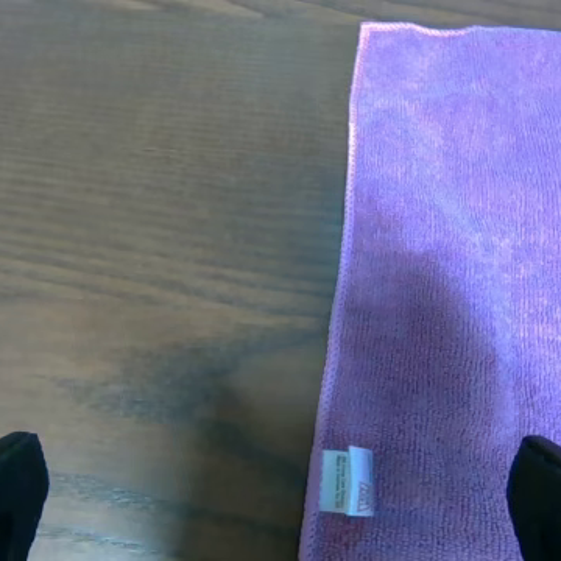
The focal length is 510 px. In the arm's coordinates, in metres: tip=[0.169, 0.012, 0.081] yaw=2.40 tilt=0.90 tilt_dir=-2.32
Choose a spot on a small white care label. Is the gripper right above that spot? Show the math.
Small white care label: at (348, 465)
Going straight down, the gripper lands at: (265, 488)
Offset right in the image ~ 0.030 m
Offset up in the image ~ 0.009 m
Image right, in the arm's axes = (cos(yaw), sin(yaw)) = (cos(2.40), sin(2.40)) = (-0.737, 0.675)
Image up, in the arm's axes = (-sin(yaw), cos(yaw)) = (-0.675, -0.737)
Move = offset right * image right + offset up * image up = 0.030 * (-0.737, 0.675) + 0.009 * (-0.675, -0.737) = (-0.028, 0.014) m
Goal = tip + move = (0.169, 0.012) + (-0.028, 0.014) = (0.141, 0.026) m
Distance to move = sqrt((-0.028)**2 + 0.014**2) = 0.031 m
Lined up (within 0.02 m)? 0.031 >= 0.02, so no
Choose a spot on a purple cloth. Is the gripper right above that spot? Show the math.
Purple cloth: at (552, 310)
Going straight down, the gripper lands at: (265, 488)
Offset right in the image ~ 0.121 m
Offset up in the image ~ 0.071 m
Image right, in the arm's axes = (cos(yaw), sin(yaw)) = (cos(2.40), sin(2.40)) = (-0.737, 0.675)
Image up, in the arm's axes = (-sin(yaw), cos(yaw)) = (-0.675, -0.737)
Move = offset right * image right + offset up * image up = 0.121 * (-0.737, 0.675) + 0.071 * (-0.675, -0.737) = (-0.137, 0.029) m
Goal = tip + move = (0.169, 0.012) + (-0.137, 0.029) = (0.032, 0.041) m
Distance to move = sqrt((-0.137)**2 + 0.029**2) = 0.140 m
Lined up (within 0.02 m)? 0.140 >= 0.02, so no
